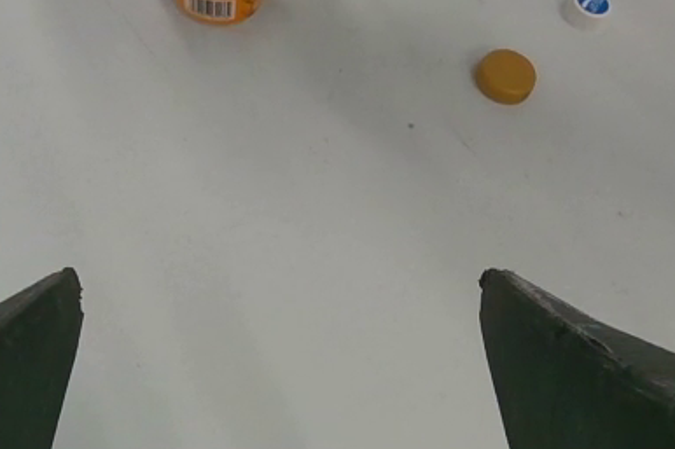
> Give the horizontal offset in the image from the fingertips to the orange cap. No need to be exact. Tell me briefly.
The left/right gap between the gripper fingers and the orange cap measures 154 millimeters right.
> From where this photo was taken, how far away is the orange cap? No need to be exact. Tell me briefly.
The orange cap appears at a camera distance of 466 millimeters.
